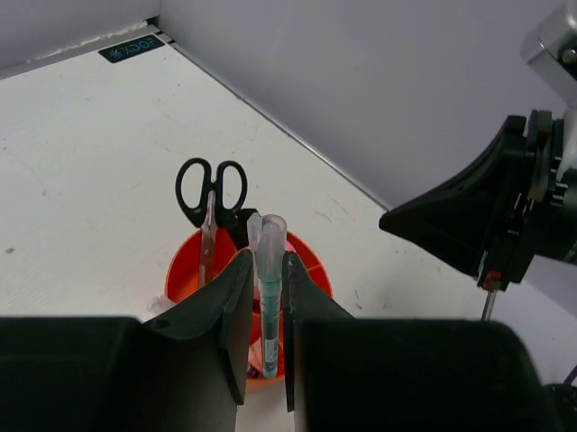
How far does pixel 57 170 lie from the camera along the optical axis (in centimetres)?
41.1

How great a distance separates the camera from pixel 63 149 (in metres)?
0.43

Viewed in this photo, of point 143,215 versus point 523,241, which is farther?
point 143,215

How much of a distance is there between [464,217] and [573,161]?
6.7 cm

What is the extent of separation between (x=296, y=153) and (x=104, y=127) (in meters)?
0.28

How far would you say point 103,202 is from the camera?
1.338 feet

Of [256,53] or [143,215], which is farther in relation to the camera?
[256,53]

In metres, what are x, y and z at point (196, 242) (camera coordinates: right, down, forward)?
(-0.077, 0.021, 0.322)

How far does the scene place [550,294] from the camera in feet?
1.84

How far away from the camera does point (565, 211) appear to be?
19.0 centimetres

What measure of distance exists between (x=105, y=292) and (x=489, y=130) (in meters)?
0.51

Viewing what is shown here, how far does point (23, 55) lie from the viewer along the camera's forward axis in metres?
0.50

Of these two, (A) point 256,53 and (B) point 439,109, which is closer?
(B) point 439,109

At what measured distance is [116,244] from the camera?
38.7 cm

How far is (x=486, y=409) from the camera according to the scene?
0.095 feet

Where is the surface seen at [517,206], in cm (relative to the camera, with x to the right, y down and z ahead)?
(14.0, -0.8, 20.7)

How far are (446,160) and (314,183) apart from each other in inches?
7.84
